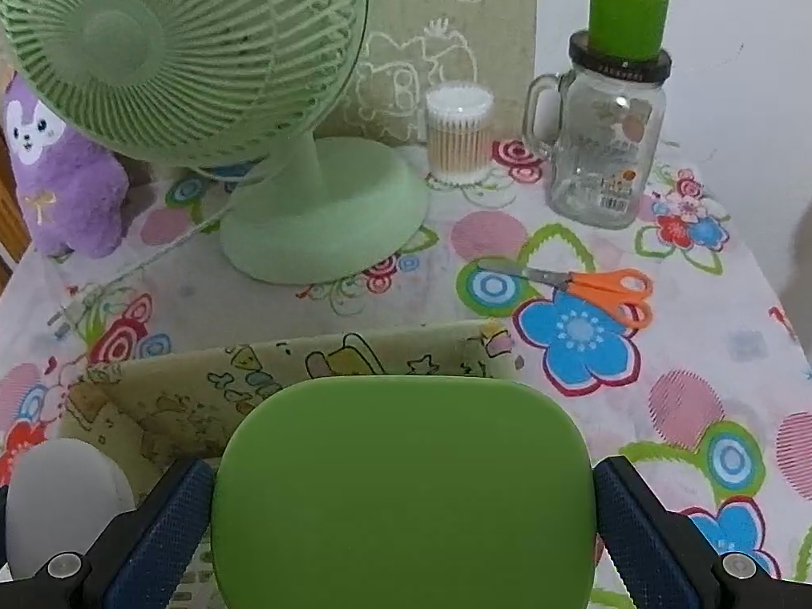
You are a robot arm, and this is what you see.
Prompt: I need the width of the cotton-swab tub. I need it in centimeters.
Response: Close to 5.1 cm.

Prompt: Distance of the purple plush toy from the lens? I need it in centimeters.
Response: 34.2 cm or so.

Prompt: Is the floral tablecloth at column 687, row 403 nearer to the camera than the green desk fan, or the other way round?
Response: The green desk fan, by the look of it.

